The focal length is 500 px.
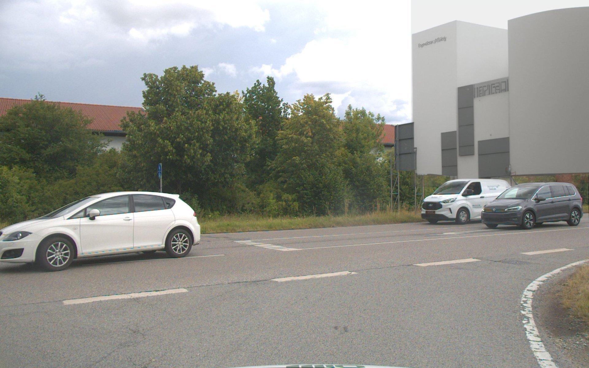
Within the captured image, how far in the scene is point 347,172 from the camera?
106ft

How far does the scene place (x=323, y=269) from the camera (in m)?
8.72

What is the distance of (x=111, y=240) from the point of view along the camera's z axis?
10.1 meters

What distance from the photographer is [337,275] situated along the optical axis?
8.21 metres

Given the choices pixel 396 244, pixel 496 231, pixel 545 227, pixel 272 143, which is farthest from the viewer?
pixel 272 143

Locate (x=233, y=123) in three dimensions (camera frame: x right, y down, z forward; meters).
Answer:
(-3.55, -3.00, 26.87)

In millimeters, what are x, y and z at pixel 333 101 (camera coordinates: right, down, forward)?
(2208, -4831, 31686)

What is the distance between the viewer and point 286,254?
11253 mm

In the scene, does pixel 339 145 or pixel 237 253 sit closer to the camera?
pixel 237 253

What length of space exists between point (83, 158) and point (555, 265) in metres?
29.2

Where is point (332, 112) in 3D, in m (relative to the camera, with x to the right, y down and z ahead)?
(2.46, -4.81, 36.55)

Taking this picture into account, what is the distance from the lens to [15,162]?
28.4 m

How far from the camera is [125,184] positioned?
87.5 ft

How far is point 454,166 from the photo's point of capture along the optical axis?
40.1m

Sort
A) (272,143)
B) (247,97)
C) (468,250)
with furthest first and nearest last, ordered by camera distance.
(247,97) > (272,143) > (468,250)

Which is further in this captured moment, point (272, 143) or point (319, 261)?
point (272, 143)

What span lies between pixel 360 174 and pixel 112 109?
3188 centimetres

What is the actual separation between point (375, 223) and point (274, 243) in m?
9.39

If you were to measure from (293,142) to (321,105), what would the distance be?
2936 millimetres

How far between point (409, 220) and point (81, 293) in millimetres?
18283

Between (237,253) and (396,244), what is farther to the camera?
(396,244)

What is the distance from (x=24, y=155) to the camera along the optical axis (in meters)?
29.1

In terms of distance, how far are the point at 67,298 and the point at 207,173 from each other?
68.8ft
